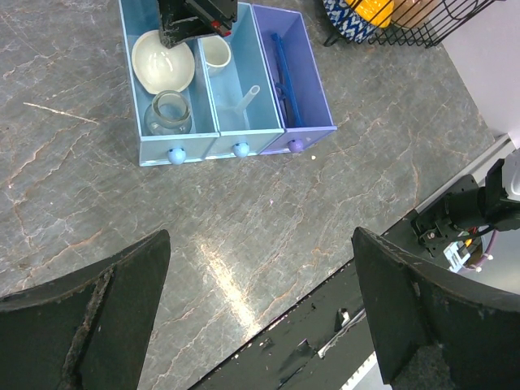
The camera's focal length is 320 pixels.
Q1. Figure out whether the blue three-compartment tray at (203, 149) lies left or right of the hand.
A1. left

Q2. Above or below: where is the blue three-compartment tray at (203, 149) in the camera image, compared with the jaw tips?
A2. above

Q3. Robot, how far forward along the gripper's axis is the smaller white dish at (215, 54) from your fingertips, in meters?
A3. ~0.308m

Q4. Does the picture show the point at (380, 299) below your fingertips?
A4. yes

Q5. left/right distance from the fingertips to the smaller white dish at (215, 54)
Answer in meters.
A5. left by 0.058m

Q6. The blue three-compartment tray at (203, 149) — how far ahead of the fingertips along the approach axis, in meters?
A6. ~0.178m

